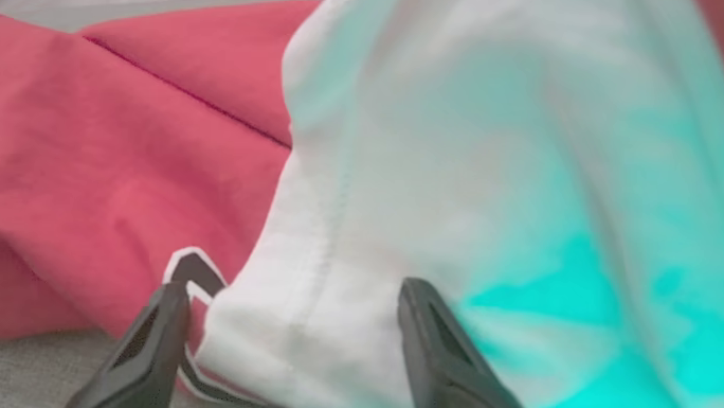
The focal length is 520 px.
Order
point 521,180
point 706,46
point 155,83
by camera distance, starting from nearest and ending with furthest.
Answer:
point 706,46
point 521,180
point 155,83

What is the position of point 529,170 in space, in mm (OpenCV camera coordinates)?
(27, -5, 92)

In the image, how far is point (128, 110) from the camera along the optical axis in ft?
0.47

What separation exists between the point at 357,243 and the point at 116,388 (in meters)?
0.06

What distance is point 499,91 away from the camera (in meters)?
0.09

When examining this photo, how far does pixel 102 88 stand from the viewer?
14.8cm

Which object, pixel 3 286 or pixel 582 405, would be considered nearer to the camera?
pixel 582 405

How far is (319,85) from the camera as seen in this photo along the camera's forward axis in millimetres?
112

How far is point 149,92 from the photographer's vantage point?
0.473 ft

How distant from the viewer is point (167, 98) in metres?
0.14

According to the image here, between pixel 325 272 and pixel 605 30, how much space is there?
0.205ft

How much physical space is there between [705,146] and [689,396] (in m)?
0.04

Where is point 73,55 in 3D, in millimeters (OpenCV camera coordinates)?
(-89, -46, 155)

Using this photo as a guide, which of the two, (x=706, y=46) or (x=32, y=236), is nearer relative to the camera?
(x=706, y=46)

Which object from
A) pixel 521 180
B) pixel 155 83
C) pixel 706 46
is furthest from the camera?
pixel 155 83

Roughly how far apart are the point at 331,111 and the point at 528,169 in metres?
0.04

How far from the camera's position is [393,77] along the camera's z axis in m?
0.10

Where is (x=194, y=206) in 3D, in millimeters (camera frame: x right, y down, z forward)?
(-43, 0, 130)

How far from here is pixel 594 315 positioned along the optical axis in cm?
9.2

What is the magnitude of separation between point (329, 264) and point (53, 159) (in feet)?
0.27

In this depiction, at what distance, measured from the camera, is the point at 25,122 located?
5.32 inches

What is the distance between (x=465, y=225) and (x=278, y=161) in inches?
1.96

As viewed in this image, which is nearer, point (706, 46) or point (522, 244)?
point (706, 46)
